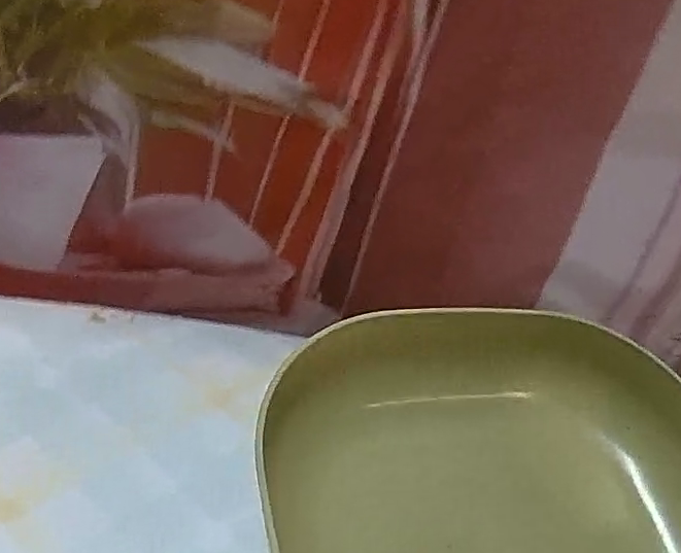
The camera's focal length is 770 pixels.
Q: The printed curtain seen at (521, 6) is how far from the camera? Answer in a sentence.
A: The printed curtain seen at (521, 6) sits 13.9 inches from the camera.
Q: What's the depth of the green squarish plate seen at (501, 511) in this frame? Answer in a sentence.
A: The camera sees the green squarish plate seen at (501, 511) at a depth of 8.0 inches.
Q: How far is point (590, 420) from me, looking through this camera? Answer in a sentence.
A: The depth of point (590, 420) is 9.0 inches.
Q: Work out how far point (68, 281) is from the camera's viewpoint. Answer in a sentence.
A: From where the picture was taken, point (68, 281) is about 16.9 inches away.
Q: which is nearer, point (179, 16) or point (623, 197)
Answer in a sentence.
A: Between point (179, 16) and point (623, 197), the one more in the foreground is point (179, 16).
Q: So is point (617, 282) further from the camera than 12 inches, would you say?
A: yes
Q: Does the gap between the lens and point (453, 358) exceed 20 inches?
A: no
